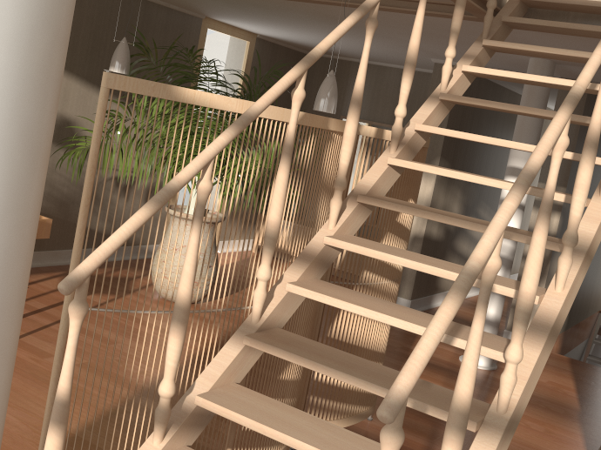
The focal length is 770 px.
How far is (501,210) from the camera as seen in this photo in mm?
1893

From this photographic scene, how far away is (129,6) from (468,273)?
5.62 m

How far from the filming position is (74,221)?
22.2 feet

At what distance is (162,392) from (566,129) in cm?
146

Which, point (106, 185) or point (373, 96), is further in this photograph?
point (373, 96)

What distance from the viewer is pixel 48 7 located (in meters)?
2.05

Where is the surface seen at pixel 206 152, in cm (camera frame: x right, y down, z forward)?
(-28, -22, 234)

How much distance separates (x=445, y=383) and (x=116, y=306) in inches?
96.1

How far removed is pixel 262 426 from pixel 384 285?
1.75 meters

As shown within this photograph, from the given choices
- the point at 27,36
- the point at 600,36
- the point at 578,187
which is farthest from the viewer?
the point at 600,36

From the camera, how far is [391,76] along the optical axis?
8.57m

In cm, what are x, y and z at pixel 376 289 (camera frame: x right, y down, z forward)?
(39, 33, 397)

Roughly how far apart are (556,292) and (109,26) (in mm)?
5013

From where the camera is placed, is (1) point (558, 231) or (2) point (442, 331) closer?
(2) point (442, 331)

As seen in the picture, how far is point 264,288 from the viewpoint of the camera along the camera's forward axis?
2.77 m

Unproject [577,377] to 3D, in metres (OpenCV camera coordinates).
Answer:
(2.24, 1.23, 6.18)

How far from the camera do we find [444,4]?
182 inches

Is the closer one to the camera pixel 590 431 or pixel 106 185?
pixel 590 431

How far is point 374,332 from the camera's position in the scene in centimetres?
407

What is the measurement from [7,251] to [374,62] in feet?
22.9

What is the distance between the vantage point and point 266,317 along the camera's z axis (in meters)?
2.81

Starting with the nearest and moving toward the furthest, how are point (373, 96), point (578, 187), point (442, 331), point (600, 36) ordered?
1. point (442, 331)
2. point (578, 187)
3. point (600, 36)
4. point (373, 96)

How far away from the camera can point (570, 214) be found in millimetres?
2594
